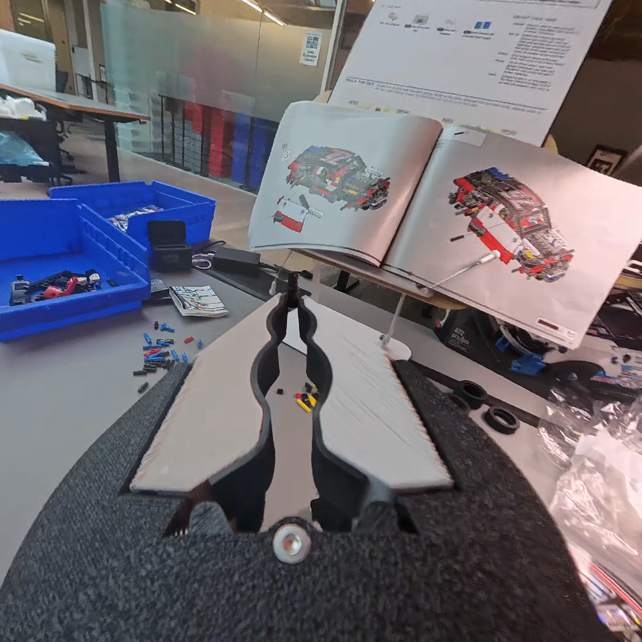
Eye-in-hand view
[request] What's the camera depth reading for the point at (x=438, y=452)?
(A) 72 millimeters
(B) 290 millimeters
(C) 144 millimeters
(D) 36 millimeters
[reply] A
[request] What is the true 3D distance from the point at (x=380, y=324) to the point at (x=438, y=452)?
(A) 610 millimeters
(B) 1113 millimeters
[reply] A
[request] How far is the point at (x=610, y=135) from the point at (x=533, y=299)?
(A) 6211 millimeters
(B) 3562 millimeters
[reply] B
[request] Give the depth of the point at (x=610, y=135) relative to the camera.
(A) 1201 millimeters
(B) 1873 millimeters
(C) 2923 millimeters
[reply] C
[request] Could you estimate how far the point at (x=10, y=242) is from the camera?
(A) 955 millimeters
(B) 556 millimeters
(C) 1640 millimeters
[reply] B
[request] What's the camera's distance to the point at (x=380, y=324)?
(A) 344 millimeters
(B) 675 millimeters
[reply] B
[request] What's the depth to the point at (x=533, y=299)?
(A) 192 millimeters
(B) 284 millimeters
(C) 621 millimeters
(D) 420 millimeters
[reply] D
